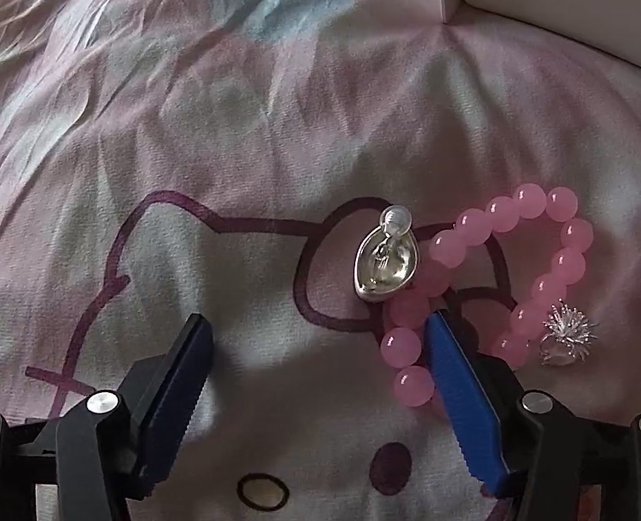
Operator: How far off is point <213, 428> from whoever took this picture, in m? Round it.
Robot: 0.11
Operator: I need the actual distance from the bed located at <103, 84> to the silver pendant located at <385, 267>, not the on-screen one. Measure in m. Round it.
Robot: 0.16
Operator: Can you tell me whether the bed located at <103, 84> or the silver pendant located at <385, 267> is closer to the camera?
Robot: silver pendant
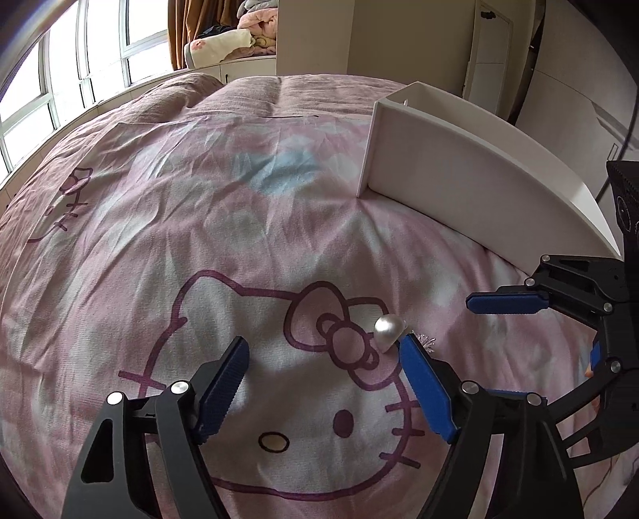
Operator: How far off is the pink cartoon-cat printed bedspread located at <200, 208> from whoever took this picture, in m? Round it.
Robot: 0.17
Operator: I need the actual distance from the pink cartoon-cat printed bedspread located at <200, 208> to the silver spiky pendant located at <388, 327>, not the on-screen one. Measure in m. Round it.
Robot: 0.16
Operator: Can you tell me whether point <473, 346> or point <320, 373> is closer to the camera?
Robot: point <320, 373>
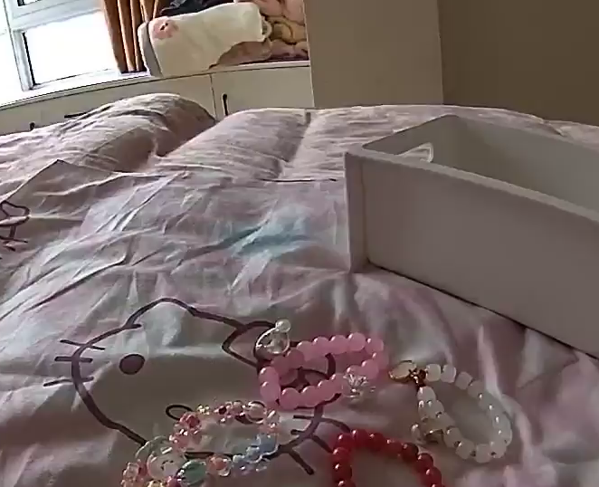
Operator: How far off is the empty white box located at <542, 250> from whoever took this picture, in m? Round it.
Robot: 0.34
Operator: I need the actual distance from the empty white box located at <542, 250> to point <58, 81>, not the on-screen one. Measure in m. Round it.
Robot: 2.71
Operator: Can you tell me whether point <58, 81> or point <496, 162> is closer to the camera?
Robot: point <496, 162>
